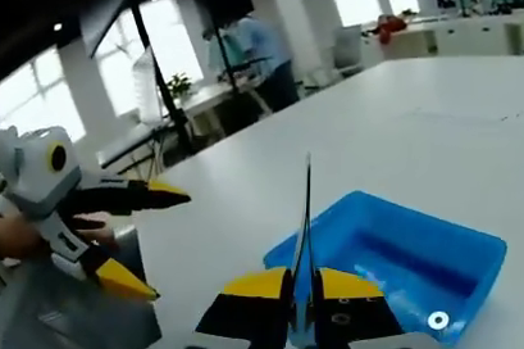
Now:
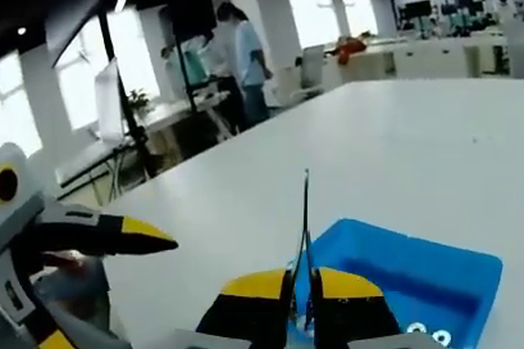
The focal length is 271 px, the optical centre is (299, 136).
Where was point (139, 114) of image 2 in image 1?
[181, 98]
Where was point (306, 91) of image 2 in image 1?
[344, 71]
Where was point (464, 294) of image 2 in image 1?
[463, 274]
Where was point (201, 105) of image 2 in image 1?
[243, 87]
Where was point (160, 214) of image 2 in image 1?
[194, 190]
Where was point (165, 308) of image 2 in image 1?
[188, 273]
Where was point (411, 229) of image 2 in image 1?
[425, 205]
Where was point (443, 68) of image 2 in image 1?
[484, 46]
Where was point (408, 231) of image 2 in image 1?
[421, 208]
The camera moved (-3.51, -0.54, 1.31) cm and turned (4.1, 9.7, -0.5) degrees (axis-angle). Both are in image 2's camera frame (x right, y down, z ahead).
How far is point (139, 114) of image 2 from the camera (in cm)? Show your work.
In image 1: (181, 98)
Lens distortion: too large to triangulate
Depth by eye ≈ 251.3 cm
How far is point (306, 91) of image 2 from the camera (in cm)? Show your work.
In image 1: (344, 71)
Lens distortion: small
Corrected for the turn = (344, 71) rotated by (-4.1, -9.7, 0.5) degrees = (298, 92)
Parallax in x = 298 - 306 = -8 px, too small to triangulate
Depth by eye ≈ 222.4 cm
